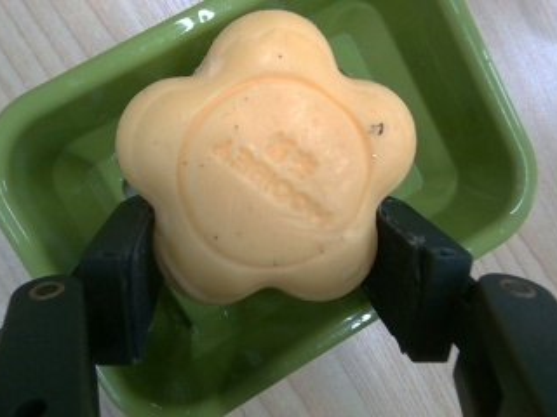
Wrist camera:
In the real world, how wide is the yellow flower-shaped soap in cm?
Answer:
5.6 centimeters
Guess how far the yellow flower-shaped soap is from the lens. I need it in cm.
Answer:
6.5 centimeters
